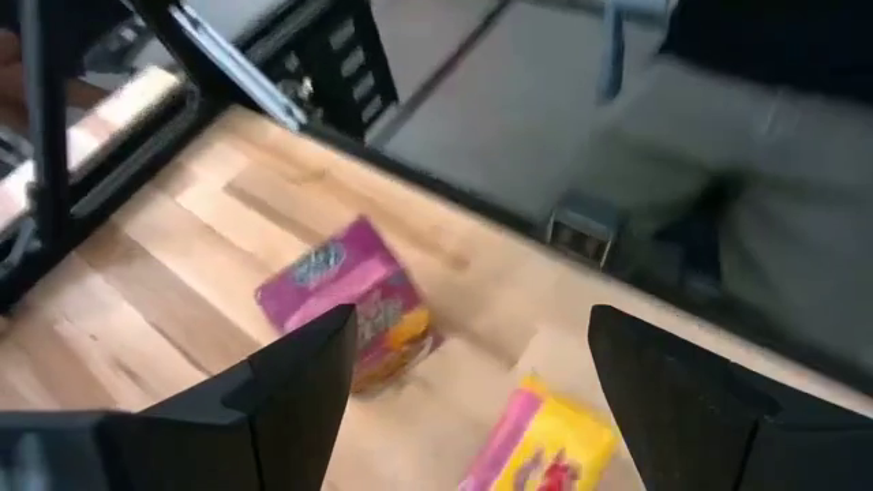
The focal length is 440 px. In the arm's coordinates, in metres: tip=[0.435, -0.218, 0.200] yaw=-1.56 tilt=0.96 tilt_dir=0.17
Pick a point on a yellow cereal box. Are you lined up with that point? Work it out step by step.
Yellow cereal box: at (546, 443)
Where the gripper would land if it went straight down: (512, 411)
Gap right in the picture: about 0.013 m
Gap up in the picture: about -0.013 m
Picture right, in the arm's axes = (cos(yaw), sin(yaw)) = (cos(-1.56), sin(-1.56)) = (0.011, -1.000)
Picture up, in the arm's axes = (-sin(yaw), cos(yaw)) = (1.000, 0.011)
Move = gap right * picture right + gap up * picture up = 0.013 * (0.011, -1.000) + (-0.013) * (1.000, 0.011) = (-0.013, -0.013) m
Target = tip + move = (0.435, -0.218) + (-0.013, -0.013) = (0.422, -0.231) m
Distance to move = sqrt((-0.013)^2 + (-0.013)^2) = 0.018 m
Lined up (within 0.02 m)? 0.018 < 0.02, so yes
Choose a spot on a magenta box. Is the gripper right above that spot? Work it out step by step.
Magenta box: at (362, 265)
Where the gripper would land if it went straight down: (512, 411)
Gap right in the picture: about -0.067 m
Gap up in the picture: about 0.072 m
Picture right, in the arm's axes = (cos(yaw), sin(yaw)) = (cos(-1.56), sin(-1.56)) = (0.011, -1.000)
Picture up, in the arm's axes = (-sin(yaw), cos(yaw)) = (1.000, 0.011)
Move = gap right * picture right + gap up * picture up = -0.067 * (0.011, -1.000) + 0.072 * (1.000, 0.011) = (0.071, 0.068) m
Target = tip + move = (0.435, -0.218) + (0.071, 0.068) = (0.506, -0.150) m
Distance to move = sqrt(0.071^2 + 0.068^2) = 0.098 m
Lined up (within 0.02 m)? 0.098 >= 0.02, so no
